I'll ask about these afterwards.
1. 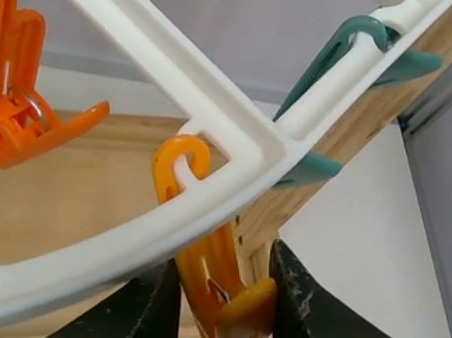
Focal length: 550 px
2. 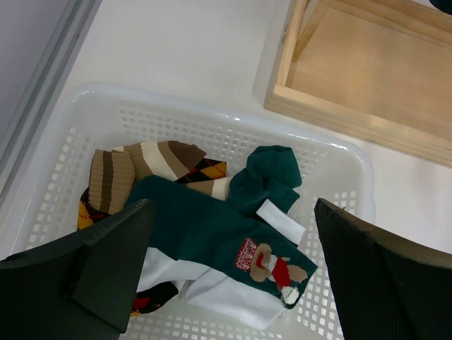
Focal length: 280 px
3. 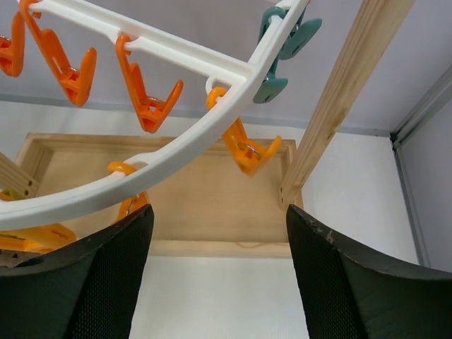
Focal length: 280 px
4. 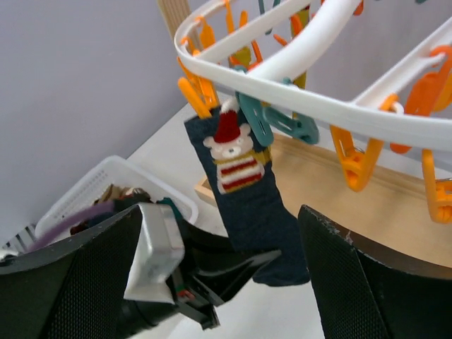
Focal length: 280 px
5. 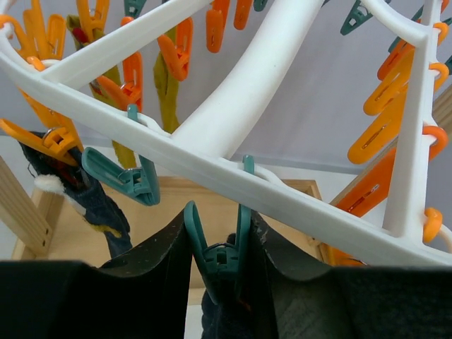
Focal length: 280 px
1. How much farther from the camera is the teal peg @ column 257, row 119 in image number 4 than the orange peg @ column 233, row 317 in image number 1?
0.118 m
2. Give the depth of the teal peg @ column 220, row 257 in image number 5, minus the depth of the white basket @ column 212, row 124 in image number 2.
-0.189 m
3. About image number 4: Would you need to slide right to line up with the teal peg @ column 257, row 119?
Yes
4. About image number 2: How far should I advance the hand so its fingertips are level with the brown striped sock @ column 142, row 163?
0.144 m
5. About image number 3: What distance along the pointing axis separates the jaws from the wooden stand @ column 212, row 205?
0.229 m
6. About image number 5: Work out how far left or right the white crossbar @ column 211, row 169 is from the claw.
Left: 0.002 m
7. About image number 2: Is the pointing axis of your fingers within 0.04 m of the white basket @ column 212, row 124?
No
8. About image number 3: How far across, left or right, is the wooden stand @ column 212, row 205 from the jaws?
Left: 0.023 m
